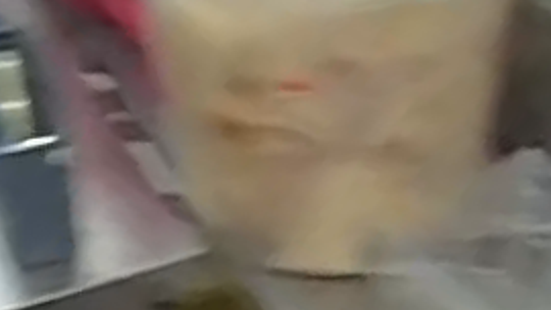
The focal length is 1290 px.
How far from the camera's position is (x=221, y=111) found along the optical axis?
89.4 cm

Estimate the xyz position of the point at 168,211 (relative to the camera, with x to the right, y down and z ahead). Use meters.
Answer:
(-0.091, 0.047, 1.088)

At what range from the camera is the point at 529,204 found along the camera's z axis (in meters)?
0.878

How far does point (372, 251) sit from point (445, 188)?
0.073 meters

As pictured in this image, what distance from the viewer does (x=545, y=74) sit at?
101.1cm

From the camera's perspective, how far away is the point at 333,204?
0.899 metres

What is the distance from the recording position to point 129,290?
0.986 meters

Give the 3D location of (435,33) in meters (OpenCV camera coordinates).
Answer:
(0.099, -0.076, 0.808)

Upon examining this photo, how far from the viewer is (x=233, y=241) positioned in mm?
976

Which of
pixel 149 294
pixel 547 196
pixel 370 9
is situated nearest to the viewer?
pixel 370 9

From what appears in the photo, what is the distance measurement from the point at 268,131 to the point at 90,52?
1.304 feet

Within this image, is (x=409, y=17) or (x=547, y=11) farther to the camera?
(x=547, y=11)

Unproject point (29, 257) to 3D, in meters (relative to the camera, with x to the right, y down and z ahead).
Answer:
(-0.189, 0.079, 0.984)

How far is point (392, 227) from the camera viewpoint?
0.898m

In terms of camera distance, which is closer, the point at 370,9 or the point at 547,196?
the point at 370,9

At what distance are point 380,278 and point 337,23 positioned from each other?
0.214 m

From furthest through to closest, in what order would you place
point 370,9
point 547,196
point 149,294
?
point 149,294 → point 547,196 → point 370,9

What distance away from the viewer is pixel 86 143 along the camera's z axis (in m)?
1.044

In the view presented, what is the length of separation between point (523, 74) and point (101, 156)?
34.4 cm

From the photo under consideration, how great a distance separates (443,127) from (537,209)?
0.285ft

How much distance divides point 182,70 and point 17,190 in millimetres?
180

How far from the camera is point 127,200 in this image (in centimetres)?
107.0
